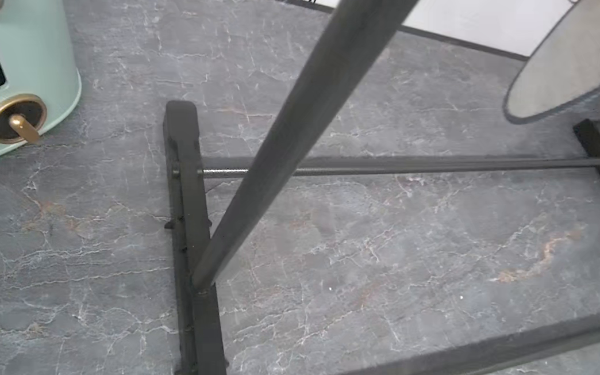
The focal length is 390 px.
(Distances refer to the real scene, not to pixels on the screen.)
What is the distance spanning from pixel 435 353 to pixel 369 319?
67mm

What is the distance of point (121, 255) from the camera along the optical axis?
0.923ft

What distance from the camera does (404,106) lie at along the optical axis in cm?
47.7

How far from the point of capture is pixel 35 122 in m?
0.265

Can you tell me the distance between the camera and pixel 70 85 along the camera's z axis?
0.284 m

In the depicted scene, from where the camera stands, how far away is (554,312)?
1.365 ft

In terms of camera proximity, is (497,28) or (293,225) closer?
(293,225)

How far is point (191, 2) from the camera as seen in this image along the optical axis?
426 millimetres

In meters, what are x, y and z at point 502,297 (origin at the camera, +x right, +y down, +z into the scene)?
(0.201, 0.104, 0.400)

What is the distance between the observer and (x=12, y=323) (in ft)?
0.780

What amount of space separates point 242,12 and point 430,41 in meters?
0.273

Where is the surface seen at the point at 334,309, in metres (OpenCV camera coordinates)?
(0.028, 0.097, 0.326)

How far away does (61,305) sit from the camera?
0.253 metres

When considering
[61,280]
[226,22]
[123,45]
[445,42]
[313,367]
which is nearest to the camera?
[61,280]

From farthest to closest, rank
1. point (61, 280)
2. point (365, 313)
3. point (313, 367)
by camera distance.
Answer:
point (365, 313) > point (313, 367) > point (61, 280)

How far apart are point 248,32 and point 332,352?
32.7cm

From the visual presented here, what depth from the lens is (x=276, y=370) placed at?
287 millimetres

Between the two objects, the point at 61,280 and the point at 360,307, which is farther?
the point at 360,307

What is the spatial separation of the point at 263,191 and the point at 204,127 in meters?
0.225

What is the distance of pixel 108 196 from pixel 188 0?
0.242 metres

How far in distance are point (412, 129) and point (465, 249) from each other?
141 mm

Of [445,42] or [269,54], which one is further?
[445,42]

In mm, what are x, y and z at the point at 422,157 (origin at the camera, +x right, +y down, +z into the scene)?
(136, -31, 447)
